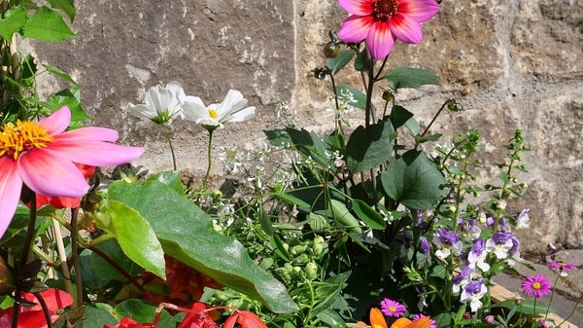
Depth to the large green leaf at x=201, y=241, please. About 52.0 cm
